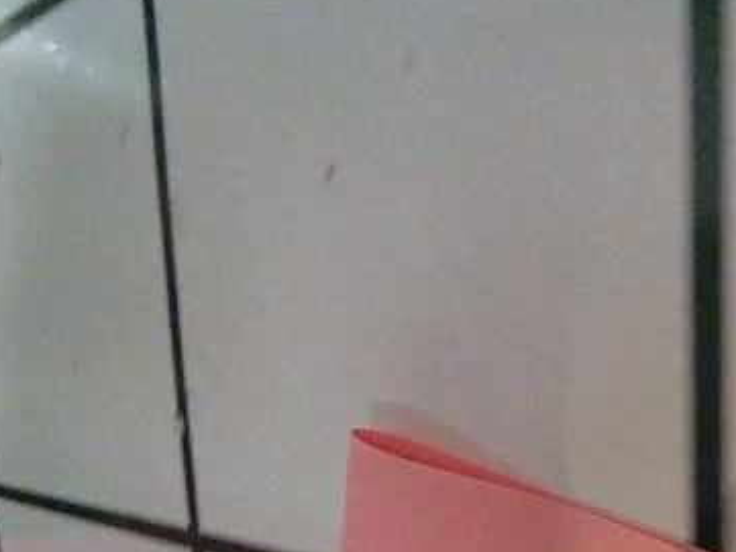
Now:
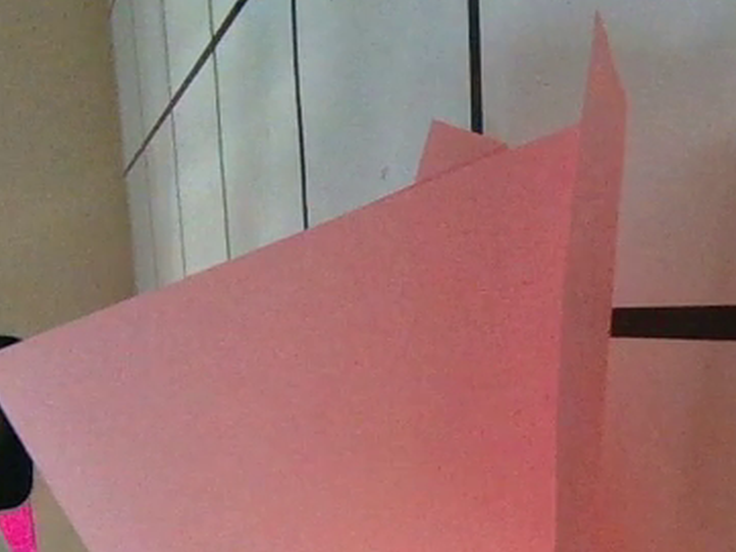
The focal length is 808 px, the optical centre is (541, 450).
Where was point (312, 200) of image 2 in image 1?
out of view
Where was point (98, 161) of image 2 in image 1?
out of view
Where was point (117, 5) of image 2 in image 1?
out of view
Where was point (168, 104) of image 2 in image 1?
out of view
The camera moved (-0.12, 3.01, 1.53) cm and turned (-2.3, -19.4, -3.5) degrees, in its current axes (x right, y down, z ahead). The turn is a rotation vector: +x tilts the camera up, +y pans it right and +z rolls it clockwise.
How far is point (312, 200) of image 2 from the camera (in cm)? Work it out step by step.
Same point in image 1: out of view, so can't triangulate
Estimated depth ~ 21.2 cm
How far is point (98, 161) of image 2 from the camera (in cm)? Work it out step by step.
Same point in image 1: out of view, so can't triangulate
Estimated depth ~ 58.2 cm
